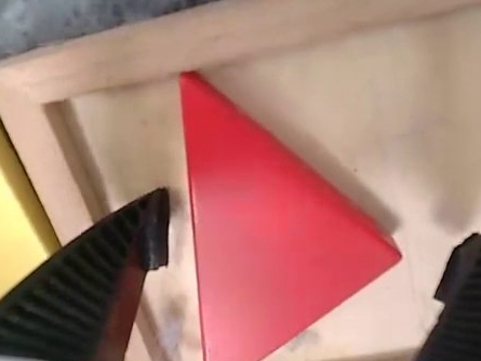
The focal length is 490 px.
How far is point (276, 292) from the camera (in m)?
0.12
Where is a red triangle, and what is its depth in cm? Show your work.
Pixel: (284, 245)
Edge pixels: (193, 232), (369, 217)
Span in the image = sqrt((369 - 193)^2 + (232 - 217)^2) = 177 px
Actual span: about 4.2 cm
Distance = focal length * actual span / span in the image = 490 * 4.2 / 177 = 11.6 cm
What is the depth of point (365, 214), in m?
0.12
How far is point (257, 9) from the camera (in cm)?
9.2
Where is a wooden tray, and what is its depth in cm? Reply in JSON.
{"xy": [385, 67], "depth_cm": 10.1}
